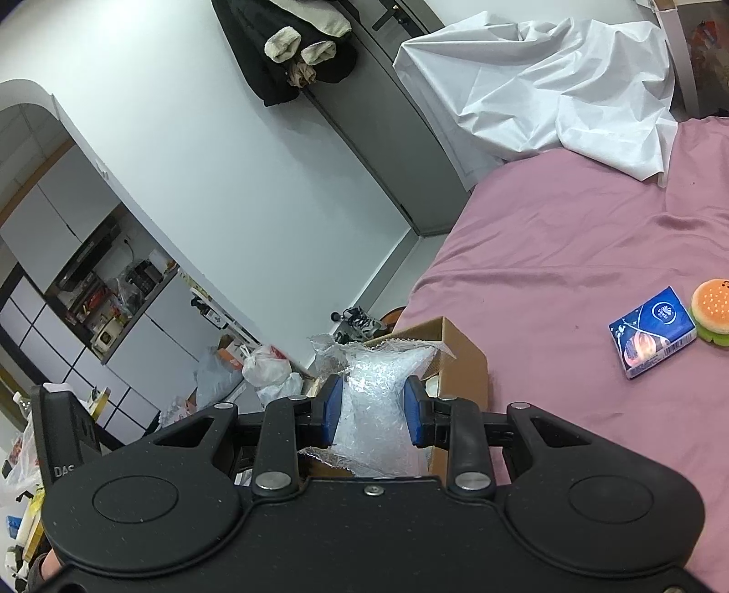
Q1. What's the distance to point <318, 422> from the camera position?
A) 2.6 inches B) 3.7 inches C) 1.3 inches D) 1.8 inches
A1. B) 3.7 inches

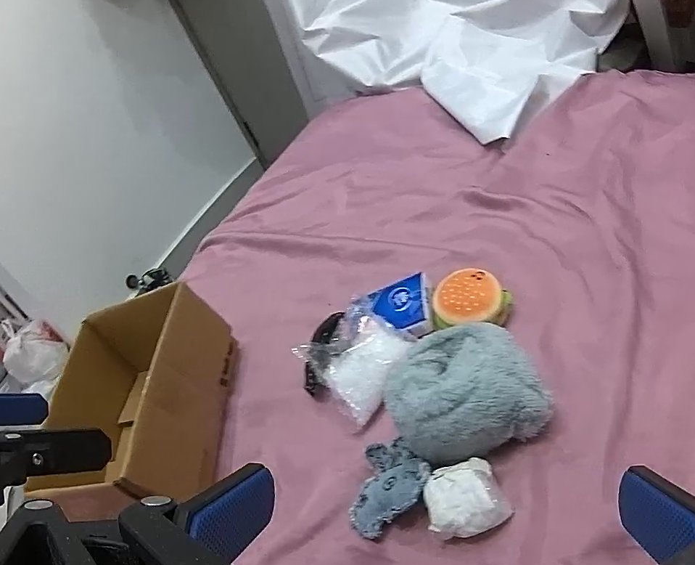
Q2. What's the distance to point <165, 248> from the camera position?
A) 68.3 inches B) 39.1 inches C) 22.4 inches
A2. A) 68.3 inches

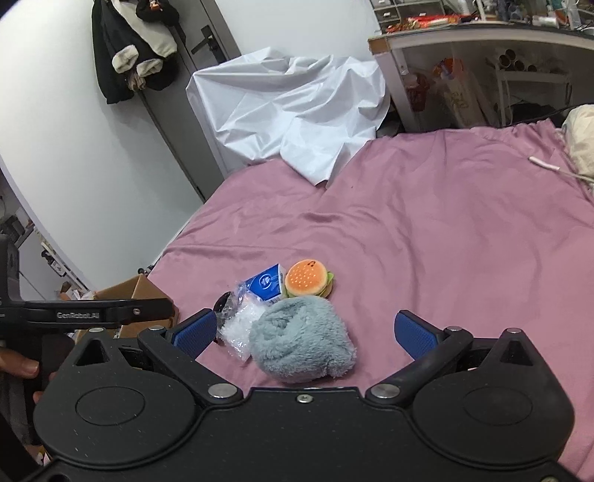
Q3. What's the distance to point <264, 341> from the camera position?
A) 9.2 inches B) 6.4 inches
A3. A) 9.2 inches

